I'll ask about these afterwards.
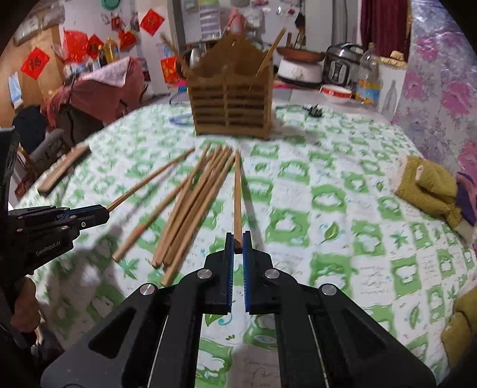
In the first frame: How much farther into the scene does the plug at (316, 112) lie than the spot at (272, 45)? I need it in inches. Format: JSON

{"answer_in": 8.4}

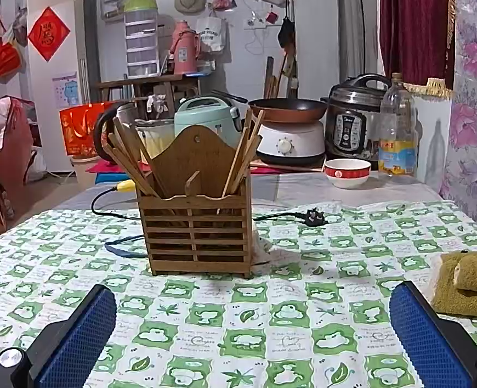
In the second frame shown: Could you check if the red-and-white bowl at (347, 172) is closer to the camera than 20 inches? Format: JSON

{"answer": false}

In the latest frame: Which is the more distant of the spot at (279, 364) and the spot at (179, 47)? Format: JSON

{"answer": "spot at (179, 47)"}

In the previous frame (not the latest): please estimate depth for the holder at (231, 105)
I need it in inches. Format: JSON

{"answer_in": 11.5}

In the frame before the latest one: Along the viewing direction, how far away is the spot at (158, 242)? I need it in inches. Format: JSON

{"answer_in": 6.4}

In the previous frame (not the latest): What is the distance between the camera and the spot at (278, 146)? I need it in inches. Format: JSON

{"answer_in": 11.6}

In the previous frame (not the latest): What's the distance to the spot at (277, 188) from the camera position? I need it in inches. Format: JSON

{"answer_in": 8.6}

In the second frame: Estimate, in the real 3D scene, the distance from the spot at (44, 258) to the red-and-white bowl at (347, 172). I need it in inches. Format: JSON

{"answer_in": 26.6}

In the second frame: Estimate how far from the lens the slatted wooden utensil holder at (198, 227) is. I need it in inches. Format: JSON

{"answer_in": 17.1}

